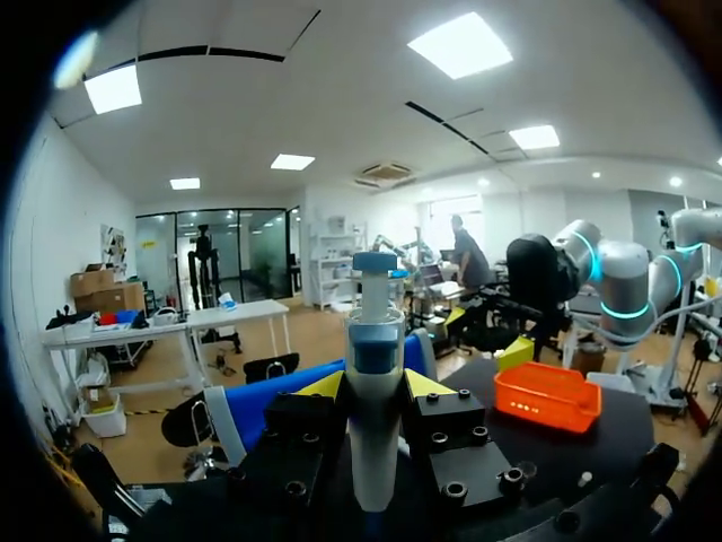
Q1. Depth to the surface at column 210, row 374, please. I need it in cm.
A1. The surface at column 210, row 374 sits about 195.6 cm away.

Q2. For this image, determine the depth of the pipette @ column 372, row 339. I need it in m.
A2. It's roughly 0.100 m from the lens.

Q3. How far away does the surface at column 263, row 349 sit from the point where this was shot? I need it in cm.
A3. About 268.5 cm from the camera.

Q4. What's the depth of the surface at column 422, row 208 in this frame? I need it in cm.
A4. 633.1 cm.

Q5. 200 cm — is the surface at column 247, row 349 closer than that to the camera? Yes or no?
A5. no

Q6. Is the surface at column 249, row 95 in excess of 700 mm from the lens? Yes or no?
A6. yes

